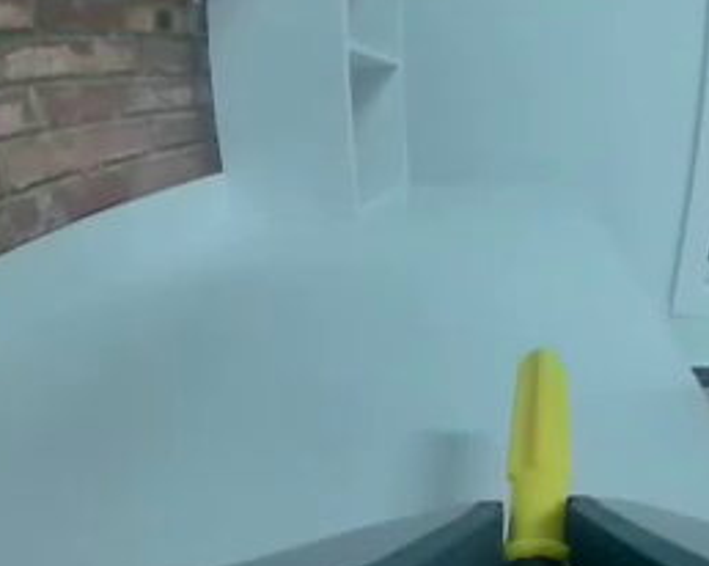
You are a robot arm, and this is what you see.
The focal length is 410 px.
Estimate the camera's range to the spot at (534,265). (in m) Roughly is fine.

Close to 0.39m.

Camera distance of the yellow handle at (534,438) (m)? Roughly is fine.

Maybe 0.11m.

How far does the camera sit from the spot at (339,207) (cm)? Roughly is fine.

The camera is 65cm from the spot at (339,207).

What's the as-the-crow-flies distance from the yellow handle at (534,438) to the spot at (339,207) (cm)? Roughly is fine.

57cm or so.

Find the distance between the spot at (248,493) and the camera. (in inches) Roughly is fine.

Depth: 7in.

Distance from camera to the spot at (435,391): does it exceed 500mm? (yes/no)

No

